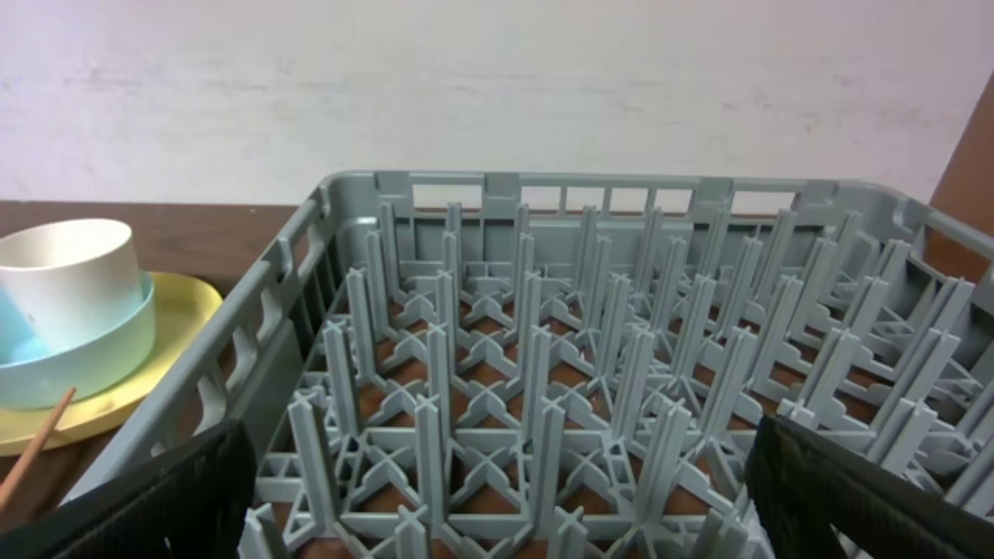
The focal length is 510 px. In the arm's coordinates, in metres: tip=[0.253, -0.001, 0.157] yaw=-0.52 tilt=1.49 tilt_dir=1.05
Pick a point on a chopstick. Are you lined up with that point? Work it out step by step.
Chopstick: pixel (42, 437)
Going straight down, the gripper lands: below the image
Gap right in the image ≈ -0.242 m
Gap up in the image ≈ 0.123 m
Image right, in the arm's axes = (cos(yaw), sin(yaw)) = (cos(-0.52), sin(-0.52)) = (0.868, -0.497)
Image up, in the arm's axes = (-sin(yaw), cos(yaw)) = (0.497, 0.868)
Move = gap right × image right + gap up × image up = -0.242 × (0.868, -0.497) + 0.123 × (0.497, 0.868) = (-0.149, 0.227) m
New position = tip + move = (0.253, -0.001) + (-0.149, 0.227) = (0.104, 0.226) m
Length of the move = √((-0.149)² + 0.227²) = 0.272 m
Lined up (within 0.02 m)? 0.272 ≥ 0.02, so no
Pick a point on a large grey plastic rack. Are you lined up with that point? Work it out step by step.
Large grey plastic rack: pixel (494, 367)
Going straight down, the gripper lands: below the image
Gap right in the image ≈ -0.001 m
Gap up in the image ≈ 0.214 m
Image right, in the arm's axes = (cos(yaw), sin(yaw)) = (cos(-0.52), sin(-0.52)) = (0.868, -0.497)
Image up, in the arm's axes = (-sin(yaw), cos(yaw)) = (0.497, 0.868)
Move = gap right × image right + gap up × image up = -0.001 × (0.868, -0.497) + 0.214 × (0.497, 0.868) = (0.105, 0.186) m
New position = tip + move = (0.253, -0.001) + (0.105, 0.186) = (0.358, 0.185) m
Length of the move = √(0.105² + 0.186²) = 0.214 m
Lined up (within 0.02 m)? 0.214 ≥ 0.02, so no
